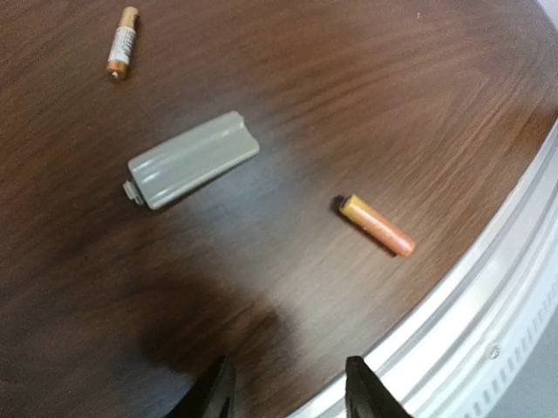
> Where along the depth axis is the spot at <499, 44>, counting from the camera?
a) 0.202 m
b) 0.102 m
a)
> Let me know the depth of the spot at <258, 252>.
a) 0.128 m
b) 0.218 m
a)
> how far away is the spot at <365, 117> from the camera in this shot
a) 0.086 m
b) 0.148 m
b)
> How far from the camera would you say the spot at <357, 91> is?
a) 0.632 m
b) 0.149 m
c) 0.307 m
b)
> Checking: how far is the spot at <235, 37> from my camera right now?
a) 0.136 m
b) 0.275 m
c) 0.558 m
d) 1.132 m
a)
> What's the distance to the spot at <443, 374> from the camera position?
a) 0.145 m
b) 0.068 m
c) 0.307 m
a)
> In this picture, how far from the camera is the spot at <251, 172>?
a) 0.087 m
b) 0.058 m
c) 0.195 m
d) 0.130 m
d)
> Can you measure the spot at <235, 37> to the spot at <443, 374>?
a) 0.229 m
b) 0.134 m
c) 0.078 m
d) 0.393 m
a)
